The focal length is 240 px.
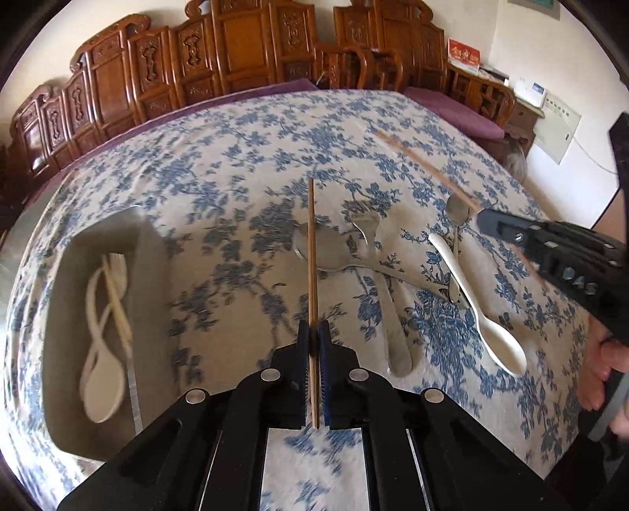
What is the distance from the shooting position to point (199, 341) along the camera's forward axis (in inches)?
6.42

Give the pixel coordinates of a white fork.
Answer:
(115,271)

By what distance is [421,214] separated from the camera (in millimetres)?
238

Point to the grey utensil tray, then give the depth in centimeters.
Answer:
[149, 283], 15.1 centimeters

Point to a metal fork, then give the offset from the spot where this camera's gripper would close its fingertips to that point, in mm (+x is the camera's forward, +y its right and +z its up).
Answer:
(377, 275), offset (64, 52, 28)

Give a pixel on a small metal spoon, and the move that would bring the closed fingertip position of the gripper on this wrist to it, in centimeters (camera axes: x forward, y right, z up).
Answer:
(458,208), offset (10.1, 16.2, 10.2)

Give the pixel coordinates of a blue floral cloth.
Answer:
(243, 157)

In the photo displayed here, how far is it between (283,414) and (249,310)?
122mm

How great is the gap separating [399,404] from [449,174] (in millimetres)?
333

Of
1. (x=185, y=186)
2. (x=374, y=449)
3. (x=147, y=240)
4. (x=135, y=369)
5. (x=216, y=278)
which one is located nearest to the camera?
(x=374, y=449)

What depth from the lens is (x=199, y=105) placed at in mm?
799

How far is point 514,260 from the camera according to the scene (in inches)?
8.08

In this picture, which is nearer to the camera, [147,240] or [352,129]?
[147,240]

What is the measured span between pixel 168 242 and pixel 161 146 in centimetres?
28.6

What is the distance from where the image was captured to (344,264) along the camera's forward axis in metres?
0.198

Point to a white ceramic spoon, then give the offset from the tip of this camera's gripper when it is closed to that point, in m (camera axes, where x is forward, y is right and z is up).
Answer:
(479, 318), offset (0.037, 0.141, -0.008)

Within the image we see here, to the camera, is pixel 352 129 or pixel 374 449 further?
pixel 352 129

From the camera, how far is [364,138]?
333mm

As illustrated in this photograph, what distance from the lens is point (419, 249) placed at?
21.2cm

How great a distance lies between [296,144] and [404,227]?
8.00 inches

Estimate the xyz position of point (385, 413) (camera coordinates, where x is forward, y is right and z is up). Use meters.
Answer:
(0.058, 0.020, -0.041)

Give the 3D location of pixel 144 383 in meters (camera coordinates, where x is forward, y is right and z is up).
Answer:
(0.102, -0.098, -0.067)

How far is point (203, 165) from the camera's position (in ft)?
0.968
